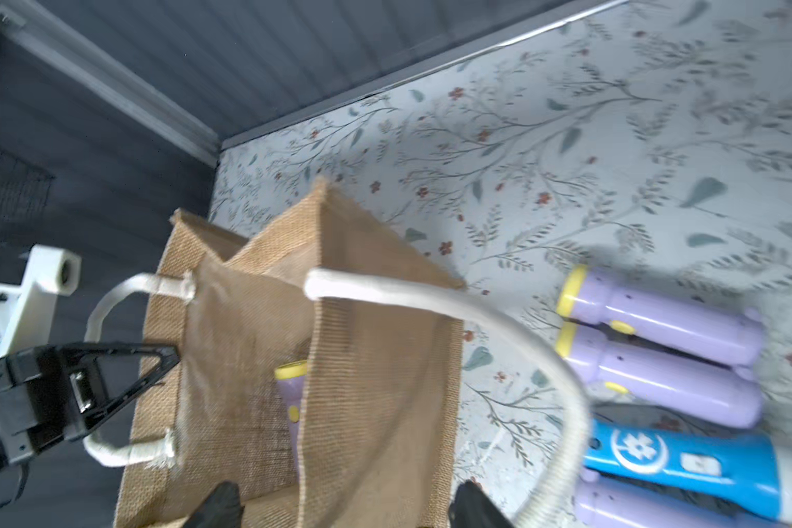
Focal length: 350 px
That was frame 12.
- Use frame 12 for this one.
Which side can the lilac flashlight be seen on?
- Right
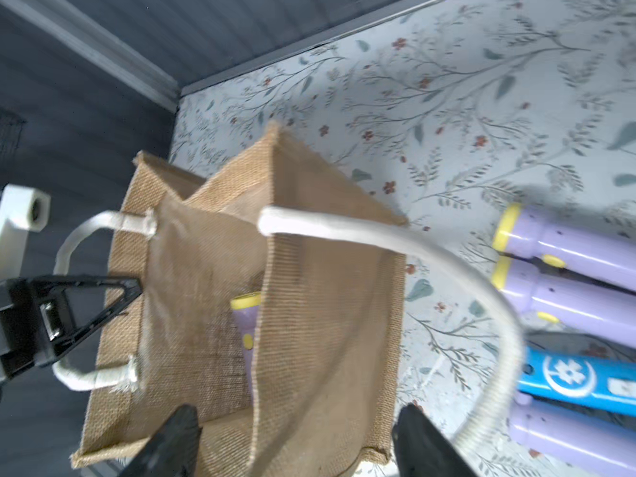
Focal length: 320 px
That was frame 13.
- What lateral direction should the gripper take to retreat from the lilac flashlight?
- Left
